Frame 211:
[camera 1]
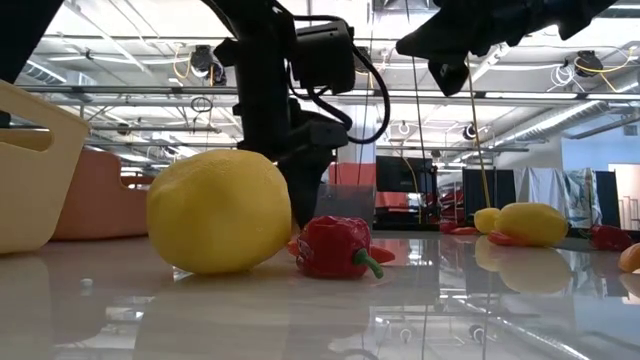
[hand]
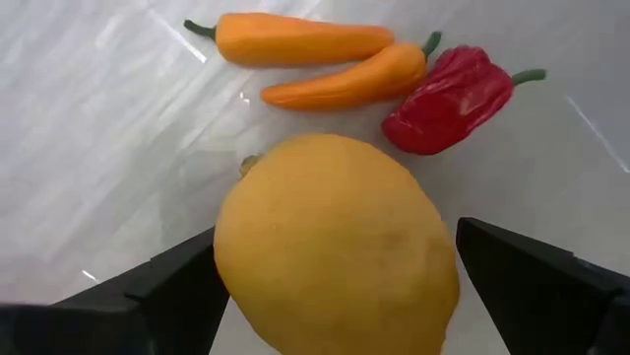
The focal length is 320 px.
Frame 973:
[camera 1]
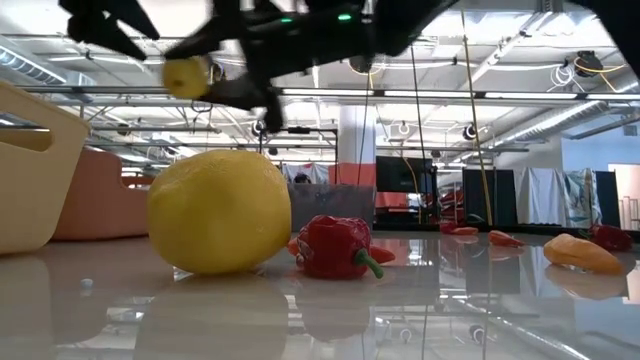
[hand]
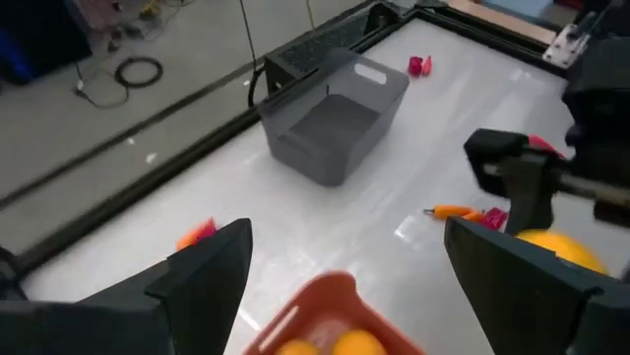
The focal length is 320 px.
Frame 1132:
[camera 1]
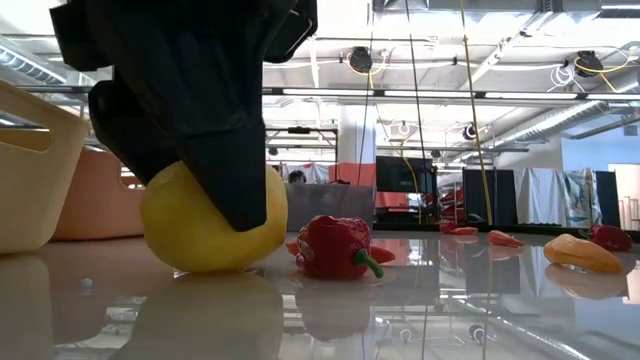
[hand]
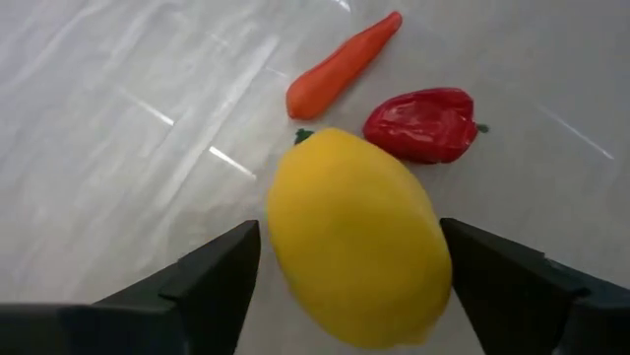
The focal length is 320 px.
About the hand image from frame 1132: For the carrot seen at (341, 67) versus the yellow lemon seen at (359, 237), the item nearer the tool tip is the yellow lemon.
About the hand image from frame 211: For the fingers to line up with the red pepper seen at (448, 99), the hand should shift 0.027 metres to the right.
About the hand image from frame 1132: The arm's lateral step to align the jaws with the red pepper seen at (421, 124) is 0.024 metres to the right.
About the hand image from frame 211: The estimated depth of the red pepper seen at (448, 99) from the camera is 0.090 metres.
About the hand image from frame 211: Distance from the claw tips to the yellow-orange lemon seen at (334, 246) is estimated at 0.042 metres.
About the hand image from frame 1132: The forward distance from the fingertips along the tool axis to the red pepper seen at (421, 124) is 0.009 metres.
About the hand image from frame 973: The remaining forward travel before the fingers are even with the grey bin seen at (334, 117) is 0.423 metres.
